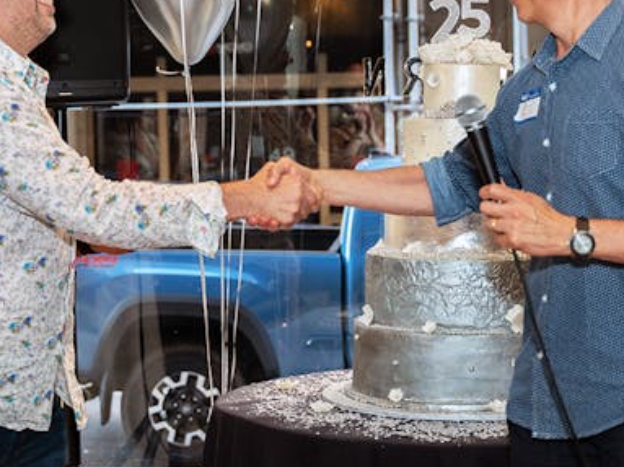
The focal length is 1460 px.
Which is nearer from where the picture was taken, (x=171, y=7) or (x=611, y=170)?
(x=611, y=170)

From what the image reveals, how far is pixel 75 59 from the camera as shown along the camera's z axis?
3.43 m

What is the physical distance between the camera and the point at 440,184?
8.45ft

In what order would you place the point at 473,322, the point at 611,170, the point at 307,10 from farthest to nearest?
the point at 307,10, the point at 473,322, the point at 611,170

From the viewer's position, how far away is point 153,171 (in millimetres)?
4132

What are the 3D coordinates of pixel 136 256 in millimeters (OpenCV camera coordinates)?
(-500, 65, 4145)

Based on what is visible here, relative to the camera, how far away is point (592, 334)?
2.17 metres

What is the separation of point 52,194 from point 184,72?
6.33ft

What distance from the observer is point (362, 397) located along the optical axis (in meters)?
3.18

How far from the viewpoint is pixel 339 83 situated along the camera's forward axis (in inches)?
159

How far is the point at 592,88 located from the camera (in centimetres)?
217

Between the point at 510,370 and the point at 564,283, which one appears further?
the point at 510,370

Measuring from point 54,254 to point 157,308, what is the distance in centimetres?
181

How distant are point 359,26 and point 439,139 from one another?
3.28ft

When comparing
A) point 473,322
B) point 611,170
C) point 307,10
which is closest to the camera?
point 611,170

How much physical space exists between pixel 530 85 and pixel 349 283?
5.89 feet

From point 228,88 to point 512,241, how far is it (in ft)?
6.89

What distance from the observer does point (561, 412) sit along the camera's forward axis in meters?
2.17

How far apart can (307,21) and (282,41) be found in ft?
0.29

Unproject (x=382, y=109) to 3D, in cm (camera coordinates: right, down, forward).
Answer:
(19, -34, 402)

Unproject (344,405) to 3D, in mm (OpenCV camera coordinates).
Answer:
(70, 372, 3144)

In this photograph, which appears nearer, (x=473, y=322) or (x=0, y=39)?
(x=0, y=39)

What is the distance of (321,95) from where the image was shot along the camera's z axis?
13.2 feet
